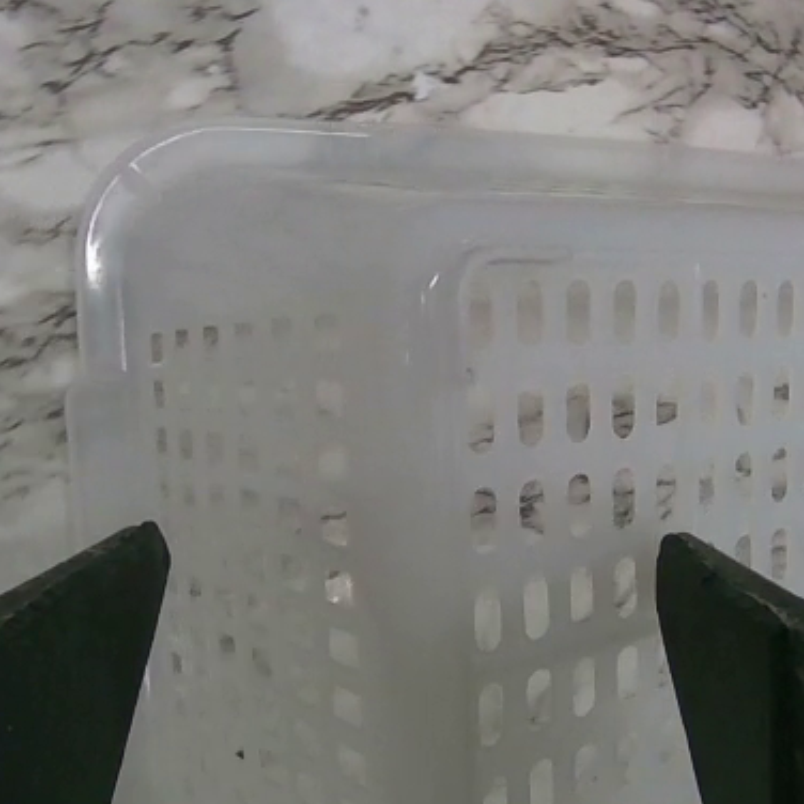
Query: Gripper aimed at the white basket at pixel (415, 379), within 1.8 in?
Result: yep
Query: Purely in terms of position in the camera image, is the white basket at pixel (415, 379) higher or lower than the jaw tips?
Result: In the camera image, the white basket at pixel (415, 379) appears higher than the jaw tips.
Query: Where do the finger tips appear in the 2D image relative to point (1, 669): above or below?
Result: In the 2D image, the finger tips are above point (1, 669).
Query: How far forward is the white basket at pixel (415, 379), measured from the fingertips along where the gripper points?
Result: 1.9 cm along the approach axis.
